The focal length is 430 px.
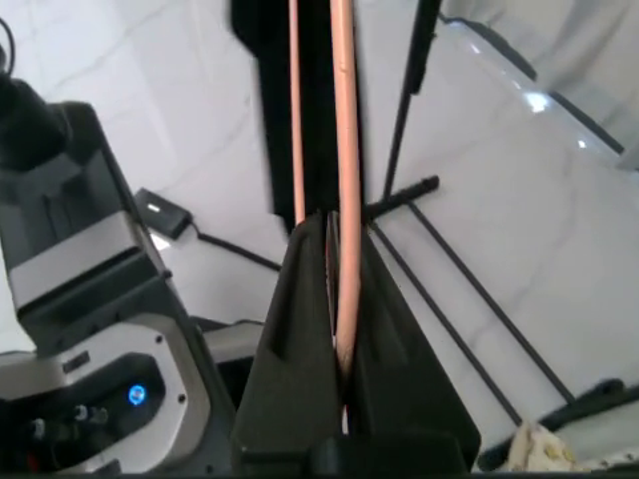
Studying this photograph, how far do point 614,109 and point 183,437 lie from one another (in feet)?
5.427

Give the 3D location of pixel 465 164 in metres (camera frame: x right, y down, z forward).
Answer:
(0.483, -0.252, 1.474)

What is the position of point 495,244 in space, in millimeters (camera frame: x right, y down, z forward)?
(519, 14, 1314)

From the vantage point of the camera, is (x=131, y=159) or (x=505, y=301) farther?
(x=131, y=159)

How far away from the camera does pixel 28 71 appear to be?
170.8 cm

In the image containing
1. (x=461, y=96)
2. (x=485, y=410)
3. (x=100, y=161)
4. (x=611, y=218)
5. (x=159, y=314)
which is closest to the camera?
(x=159, y=314)

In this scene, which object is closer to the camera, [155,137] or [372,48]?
[155,137]

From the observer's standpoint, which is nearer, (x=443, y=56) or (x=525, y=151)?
(x=525, y=151)

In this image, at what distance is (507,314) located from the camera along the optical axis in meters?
1.200

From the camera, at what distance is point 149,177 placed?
142.5cm

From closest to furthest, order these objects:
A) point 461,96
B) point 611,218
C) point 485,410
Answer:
point 485,410
point 611,218
point 461,96

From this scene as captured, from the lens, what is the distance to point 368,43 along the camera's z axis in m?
1.777

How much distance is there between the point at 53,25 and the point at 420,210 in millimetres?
1843

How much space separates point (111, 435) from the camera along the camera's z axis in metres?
0.361

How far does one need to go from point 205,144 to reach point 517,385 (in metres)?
1.208

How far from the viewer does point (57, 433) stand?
13.67 inches

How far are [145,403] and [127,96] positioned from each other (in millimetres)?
1563

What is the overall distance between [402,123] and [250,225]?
553 mm

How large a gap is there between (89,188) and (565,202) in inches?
54.22

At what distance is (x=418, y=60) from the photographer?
0.906 meters

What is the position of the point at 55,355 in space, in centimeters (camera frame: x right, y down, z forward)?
(-25.6, 11.3, 39.5)

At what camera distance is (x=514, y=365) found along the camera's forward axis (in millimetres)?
1129

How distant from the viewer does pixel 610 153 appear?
1473 millimetres
